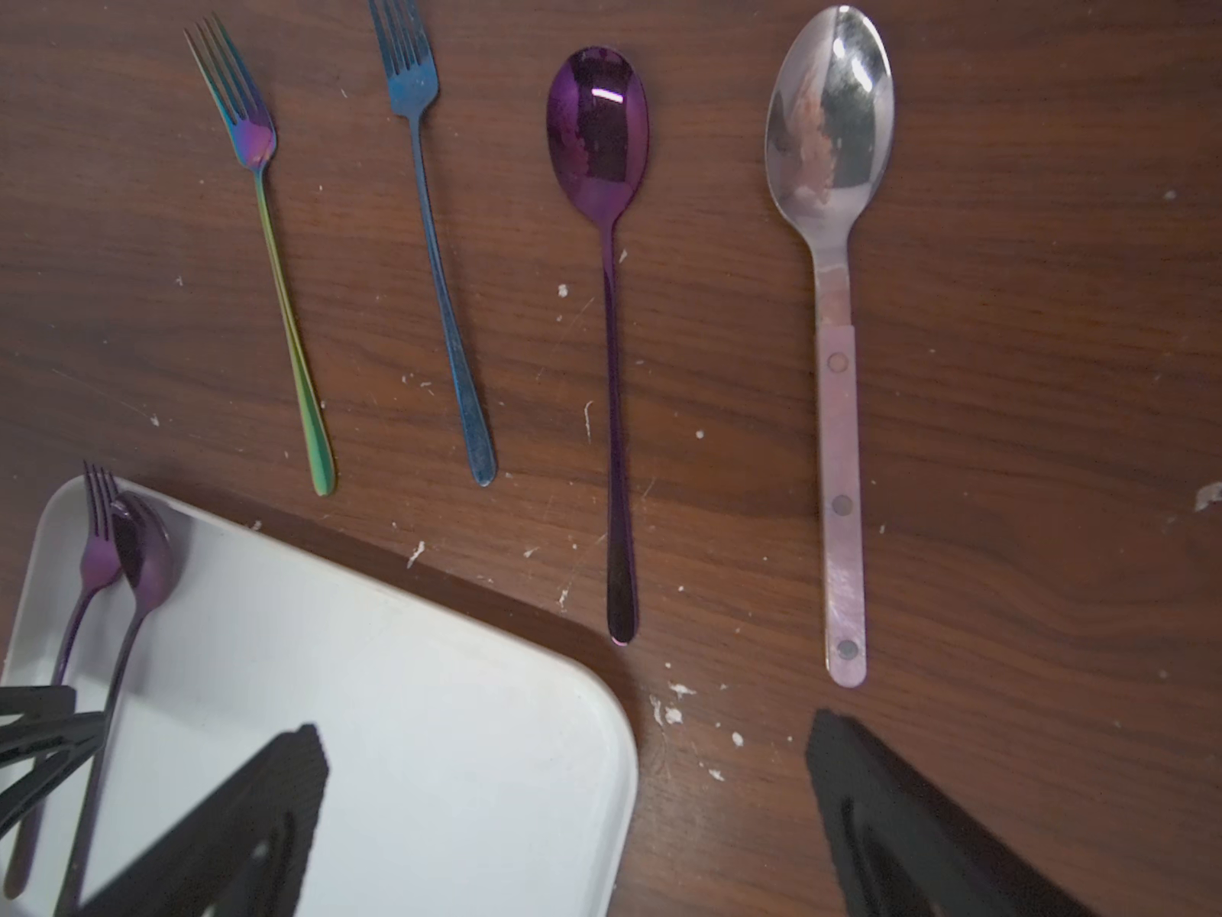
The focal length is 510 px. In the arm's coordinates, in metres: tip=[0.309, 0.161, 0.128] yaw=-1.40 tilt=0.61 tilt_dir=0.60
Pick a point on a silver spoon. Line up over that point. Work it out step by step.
Silver spoon: at (828, 128)
Spot straight below the gripper: (619, 625)
Error right in the image ≈ 0.072 m
Error up in the image ≈ 0.157 m
Image right, in the arm's axes = (cos(yaw), sin(yaw)) = (cos(-1.40), sin(-1.40)) = (0.170, -0.985)
Image up, in the arm's axes = (-sin(yaw), cos(yaw)) = (0.985, 0.170)
Move = error right · image right + error up · image up = 0.072 · (0.170, -0.985) + 0.157 · (0.985, 0.170) = (0.167, -0.044) m
New position = tip + move = (0.309, 0.161) + (0.167, -0.044) = (0.476, 0.117) m
Length of the move = √(0.167² + (-0.044)²) = 0.173 m
Already lined up (within 0.02 m)? 0.173 ≥ 0.02, so no
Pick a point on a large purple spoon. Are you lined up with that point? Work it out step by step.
Large purple spoon: at (594, 106)
Spot straight below the gripper: (619, 625)
Error right in the image ≈ -0.005 m
Error up in the image ≈ 0.178 m
Image right, in the arm's axes = (cos(yaw), sin(yaw)) = (cos(-1.40), sin(-1.40)) = (0.170, -0.985)
Image up, in the arm's axes = (-sin(yaw), cos(yaw)) = (0.985, 0.170)
Move = error right · image right + error up · image up = -0.005 · (0.170, -0.985) + 0.178 · (0.985, 0.170) = (0.174, 0.035) m
New position = tip + move = (0.309, 0.161) + (0.174, 0.035) = (0.483, 0.196) m
Length of the move = √(0.174² + 0.035²) = 0.177 m
Lined up (within 0.02 m)? 0.177 ≥ 0.02, so no
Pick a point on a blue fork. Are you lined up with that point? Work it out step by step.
Blue fork: at (411, 71)
Spot straight below the gripper: (619, 625)
Error right in the image ≈ -0.091 m
Error up in the image ≈ 0.225 m
Image right, in the arm's axes = (cos(yaw), sin(yaw)) = (cos(-1.40), sin(-1.40)) = (0.170, -0.985)
Image up, in the arm's axes = (-sin(yaw), cos(yaw)) = (0.985, 0.170)
Move = error right · image right + error up · image up = -0.091 · (0.170, -0.985) + 0.225 · (0.985, 0.170) = (0.206, 0.128) m
New position = tip + move = (0.309, 0.161) + (0.206, 0.128) = (0.515, 0.289) m
Length of the move = √(0.206² + 0.128²) = 0.243 m
Lined up (within 0.02 m)? 0.243 ≥ 0.02, so no
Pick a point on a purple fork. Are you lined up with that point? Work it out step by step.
Purple fork: at (100, 568)
Spot straight below the gripper: (619, 625)
Error right in the image ≈ -0.261 m
Error up in the image ≈ 0.012 m
Image right, in the arm's axes = (cos(yaw), sin(yaw)) = (cos(-1.40), sin(-1.40)) = (0.170, -0.985)
Image up, in the arm's axes = (-sin(yaw), cos(yaw)) = (0.985, 0.170)
Move = error right · image right + error up · image up = -0.261 · (0.170, -0.985) + 0.012 · (0.985, 0.170) = (-0.033, 0.259) m
New position = tip + move = (0.309, 0.161) + (-0.033, 0.259) = (0.276, 0.420) m
Length of the move = √((-0.033)² + 0.259²) = 0.261 m
Lined up (within 0.02 m)? 0.261 ≥ 0.02, so no
